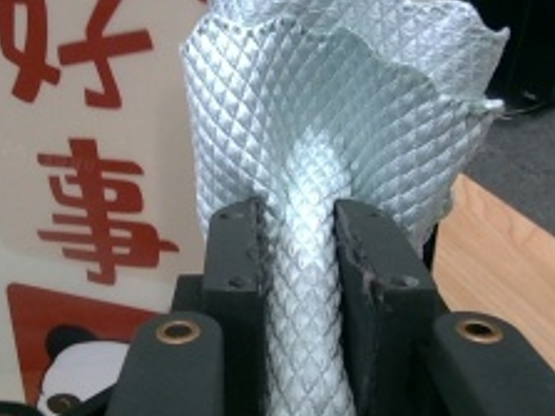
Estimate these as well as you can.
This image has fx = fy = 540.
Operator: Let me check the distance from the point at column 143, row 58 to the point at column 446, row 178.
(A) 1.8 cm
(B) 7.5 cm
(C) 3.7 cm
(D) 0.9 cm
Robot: B
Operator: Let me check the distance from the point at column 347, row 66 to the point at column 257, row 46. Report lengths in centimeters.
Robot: 1.6 cm
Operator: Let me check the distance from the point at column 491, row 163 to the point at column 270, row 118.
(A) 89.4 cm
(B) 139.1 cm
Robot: B
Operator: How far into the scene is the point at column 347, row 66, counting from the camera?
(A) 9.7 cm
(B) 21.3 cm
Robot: A
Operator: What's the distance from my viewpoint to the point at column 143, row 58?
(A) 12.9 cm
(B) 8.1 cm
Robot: A
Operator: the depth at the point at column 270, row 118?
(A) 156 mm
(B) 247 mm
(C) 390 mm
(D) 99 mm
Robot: D
